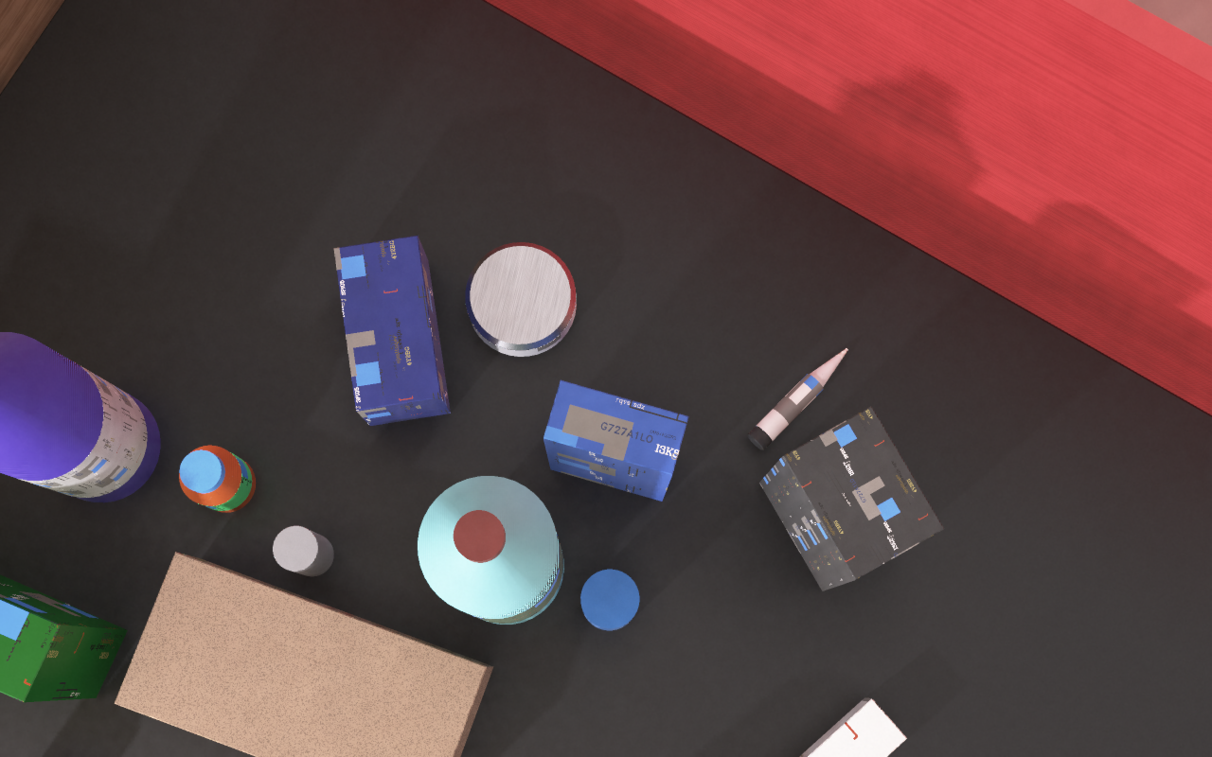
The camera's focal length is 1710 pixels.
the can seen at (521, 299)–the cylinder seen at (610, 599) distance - 0.8 ft
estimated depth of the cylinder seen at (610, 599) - 4.1 ft
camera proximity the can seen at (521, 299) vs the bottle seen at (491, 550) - the bottle
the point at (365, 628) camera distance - 4.0 ft
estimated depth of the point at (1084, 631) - 4.3 ft
